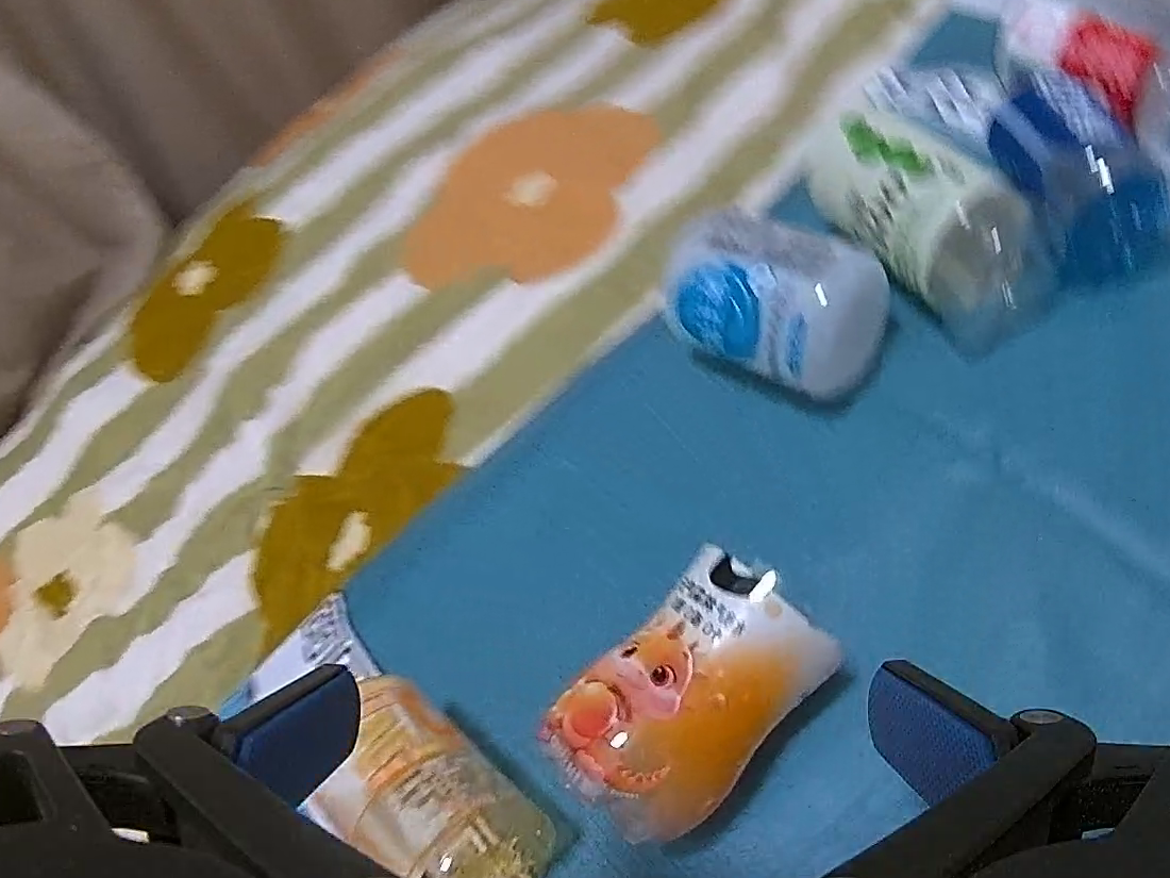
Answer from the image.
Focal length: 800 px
**Question:** Counting objects from the left edge of the photo, would the pale yellow cup at 429,791 be counted before the orange cartoon cup at 684,716?
**Answer:** Yes.

**Question:** Reading this photo left to right like a line of text, which comes first, the orange cartoon cup at 684,716 or the pale yellow cup at 429,791?
**Answer:** The pale yellow cup.

